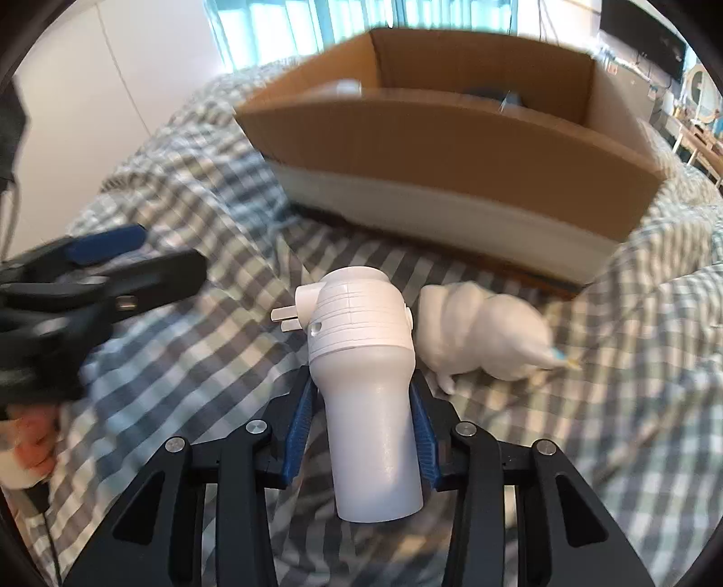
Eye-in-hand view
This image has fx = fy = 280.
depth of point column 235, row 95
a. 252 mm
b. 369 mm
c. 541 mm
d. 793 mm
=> a
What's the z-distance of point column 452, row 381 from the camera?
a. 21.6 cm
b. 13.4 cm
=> b
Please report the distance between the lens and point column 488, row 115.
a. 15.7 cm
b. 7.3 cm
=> b
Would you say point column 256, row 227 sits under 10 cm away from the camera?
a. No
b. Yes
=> a
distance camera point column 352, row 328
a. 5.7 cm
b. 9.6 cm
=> b
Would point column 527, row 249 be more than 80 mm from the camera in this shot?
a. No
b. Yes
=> b
